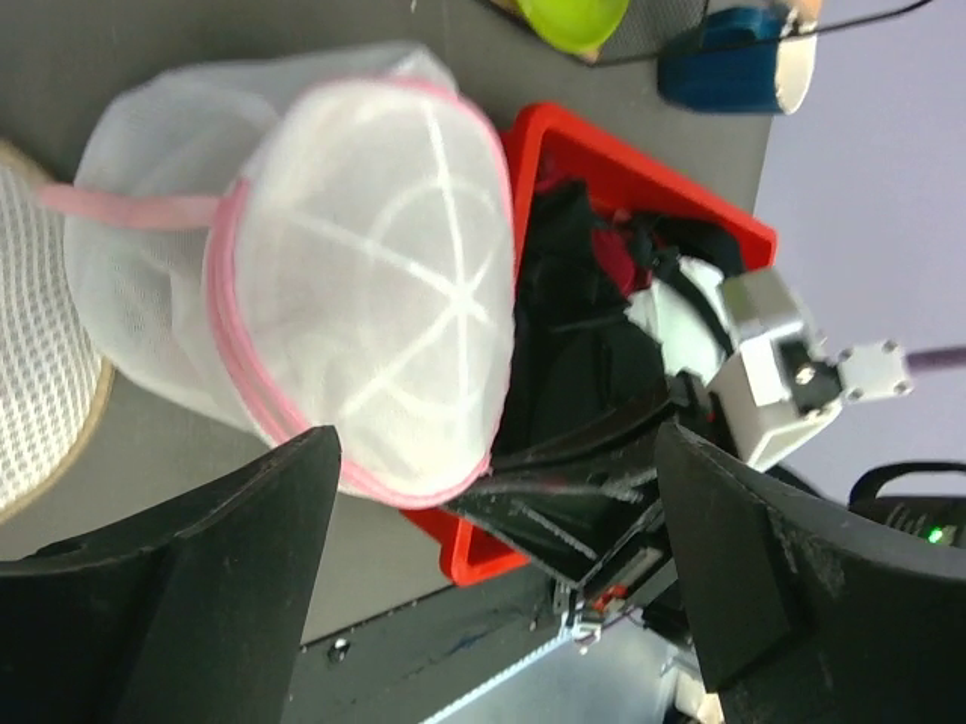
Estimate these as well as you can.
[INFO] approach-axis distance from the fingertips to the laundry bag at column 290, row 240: 6.3 centimetres
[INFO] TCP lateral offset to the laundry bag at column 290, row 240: left by 6.3 centimetres
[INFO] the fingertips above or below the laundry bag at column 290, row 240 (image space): below
